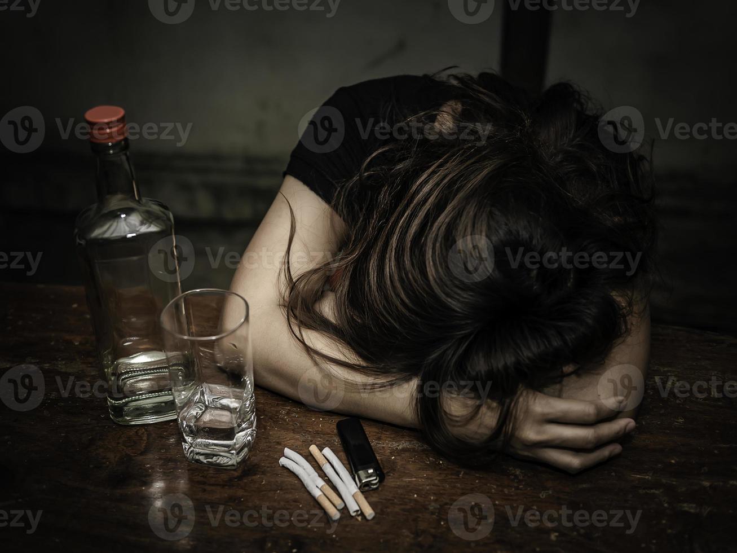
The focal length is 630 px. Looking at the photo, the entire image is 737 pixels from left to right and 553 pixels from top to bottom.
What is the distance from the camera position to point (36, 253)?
223 centimetres

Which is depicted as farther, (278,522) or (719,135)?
(719,135)

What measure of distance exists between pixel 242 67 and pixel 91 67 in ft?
1.58

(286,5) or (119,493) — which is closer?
(119,493)

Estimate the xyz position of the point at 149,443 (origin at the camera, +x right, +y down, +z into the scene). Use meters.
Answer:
(-0.28, 0.22, 0.81)

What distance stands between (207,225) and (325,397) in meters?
1.31

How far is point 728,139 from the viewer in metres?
1.70

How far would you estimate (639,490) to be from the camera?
0.76 m

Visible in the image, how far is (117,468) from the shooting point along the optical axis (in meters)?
0.77

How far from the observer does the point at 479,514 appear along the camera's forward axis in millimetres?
720

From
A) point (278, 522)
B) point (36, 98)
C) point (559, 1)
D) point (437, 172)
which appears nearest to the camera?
point (278, 522)

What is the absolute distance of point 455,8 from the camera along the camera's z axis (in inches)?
65.5

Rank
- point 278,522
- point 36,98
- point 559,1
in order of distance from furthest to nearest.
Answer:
1. point 36,98
2. point 559,1
3. point 278,522

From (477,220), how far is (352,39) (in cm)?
114

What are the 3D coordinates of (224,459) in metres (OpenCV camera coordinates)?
(-0.18, 0.22, 0.77)

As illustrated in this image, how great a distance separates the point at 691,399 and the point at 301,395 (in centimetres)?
55

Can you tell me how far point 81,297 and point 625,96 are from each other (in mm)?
1442

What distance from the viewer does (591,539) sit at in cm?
70

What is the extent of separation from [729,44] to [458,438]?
1.39 meters

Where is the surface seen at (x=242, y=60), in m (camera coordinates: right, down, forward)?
(-0.36, -0.62, 1.79)

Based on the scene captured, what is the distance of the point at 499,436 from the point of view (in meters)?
0.78

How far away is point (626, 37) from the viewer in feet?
5.38

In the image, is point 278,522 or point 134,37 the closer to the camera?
point 278,522
